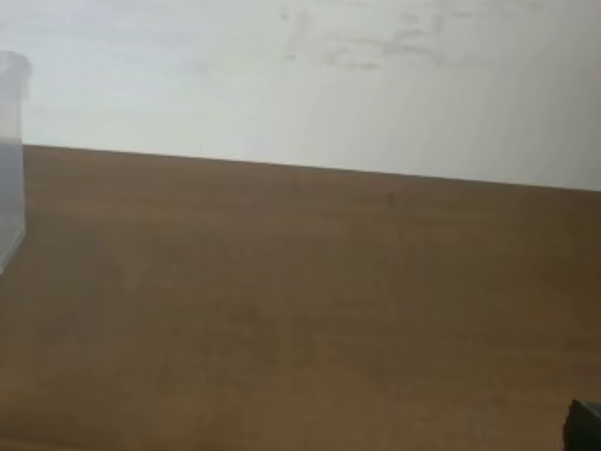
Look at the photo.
| pixel (230, 437) or pixel (23, 15) nearer camera | pixel (230, 437) |
| range to pixel (375, 18) | 54 centimetres |
| pixel (23, 361) / pixel (25, 236) distance | 15 centimetres |
| range pixel (128, 122) to pixel (46, 73) | 9 centimetres |
| more distant of pixel (23, 361) / pixel (46, 73) | pixel (46, 73) |
